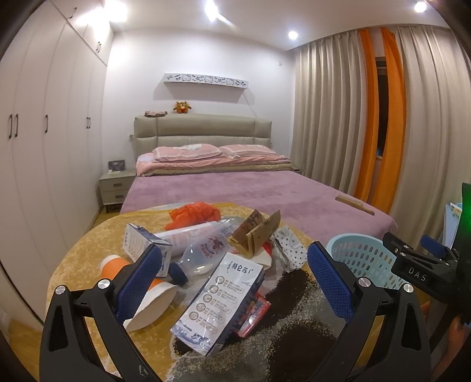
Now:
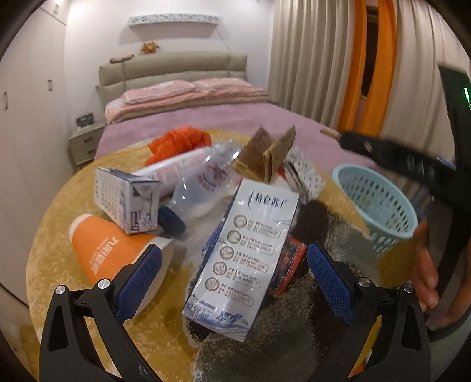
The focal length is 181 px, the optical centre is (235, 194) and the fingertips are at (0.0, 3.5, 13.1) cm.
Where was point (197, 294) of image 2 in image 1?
[183, 320]
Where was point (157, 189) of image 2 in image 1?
[170, 250]
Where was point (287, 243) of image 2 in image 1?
[255, 299]
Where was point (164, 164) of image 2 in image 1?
[179, 232]
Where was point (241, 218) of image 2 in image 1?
[221, 278]
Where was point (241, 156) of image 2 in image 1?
[234, 233]
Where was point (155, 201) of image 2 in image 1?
[168, 258]
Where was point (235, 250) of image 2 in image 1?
[213, 297]
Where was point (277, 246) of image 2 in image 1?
[239, 298]
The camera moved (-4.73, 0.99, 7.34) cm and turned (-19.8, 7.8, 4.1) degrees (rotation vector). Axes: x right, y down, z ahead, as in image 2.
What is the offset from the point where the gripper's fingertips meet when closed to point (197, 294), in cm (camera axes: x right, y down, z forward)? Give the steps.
Same point in image 1: (183, 320)
Lens distortion: too large to triangulate
Depth by eye ≈ 12.1 cm
Right of the camera ≈ -2.9 cm
Down from the camera ≈ 7.7 cm
From the fingertips = (right, down, depth) - fingertips = (-2.9, 7.7, 12.1) - (0.0, 3.5, 13.1) = (-2.9, 4.2, -1.0) cm
Would the fingertips close on that exact spot? no
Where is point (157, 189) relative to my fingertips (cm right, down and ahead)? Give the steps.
Same point in image 1: (170, 250)
Lens distortion: too large to triangulate
Depth by eye ≈ 17.4 cm
Right of the camera ≈ -8.0 cm
Down from the camera ≈ -0.5 cm
From the fingertips = (right, down, depth) - fingertips = (-8.0, -0.5, 17.4) - (0.0, 3.5, 13.1) = (-8.0, -4.0, 4.3) cm
Would the fingertips close on that exact spot? no
